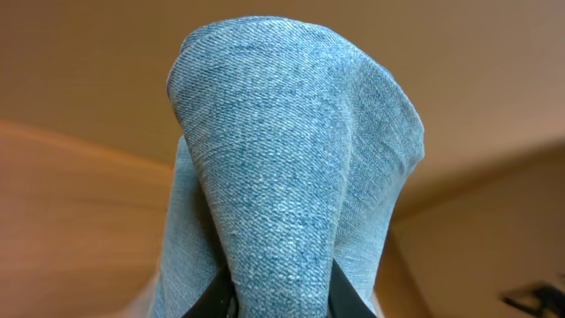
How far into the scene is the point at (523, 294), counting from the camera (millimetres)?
Its depth is about 520 millimetres.
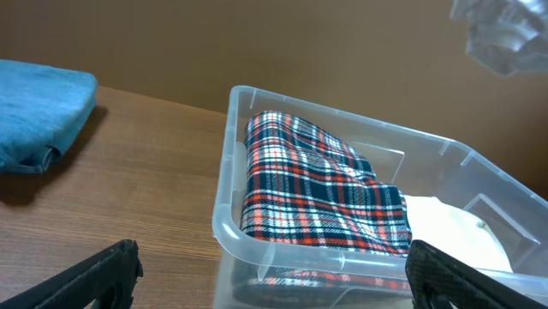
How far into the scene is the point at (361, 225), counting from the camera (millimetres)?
Its depth is about 259 millimetres.
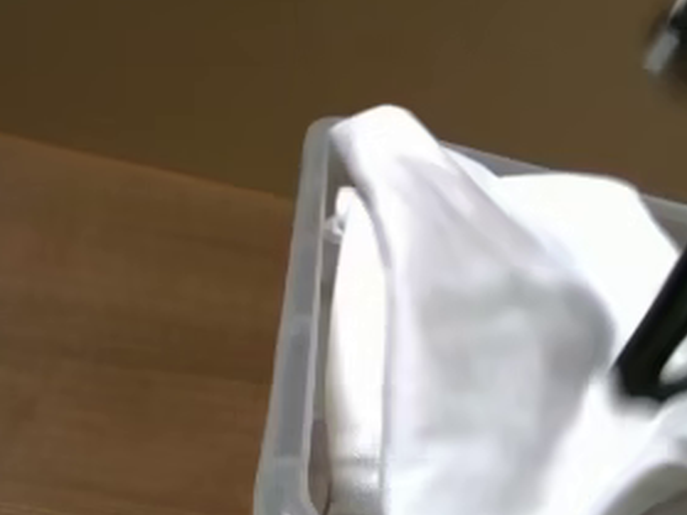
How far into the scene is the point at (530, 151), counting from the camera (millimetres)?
Its depth is about 602 millimetres.
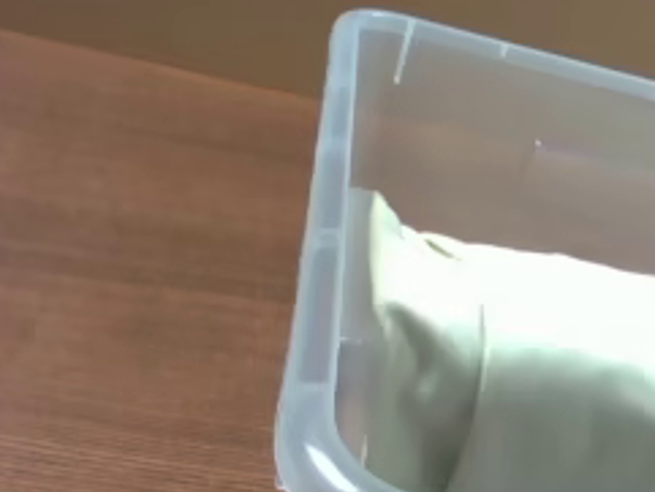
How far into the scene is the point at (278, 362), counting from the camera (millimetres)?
Its depth is about 384 millimetres.
